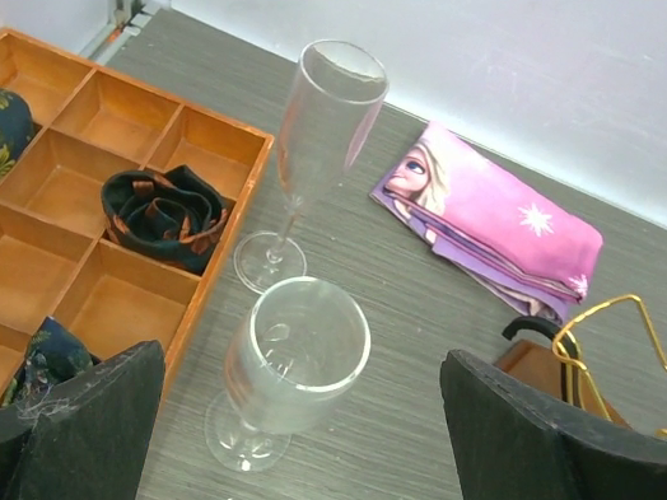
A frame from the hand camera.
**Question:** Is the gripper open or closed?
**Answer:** Open

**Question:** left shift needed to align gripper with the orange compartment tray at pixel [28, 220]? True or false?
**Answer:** True.

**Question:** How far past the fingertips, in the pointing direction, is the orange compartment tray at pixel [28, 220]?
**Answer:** Approx. 19.6 cm.

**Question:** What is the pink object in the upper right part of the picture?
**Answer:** It is a folded piece of cloth with a cartoon character printed on it.

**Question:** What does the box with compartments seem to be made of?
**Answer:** Wood

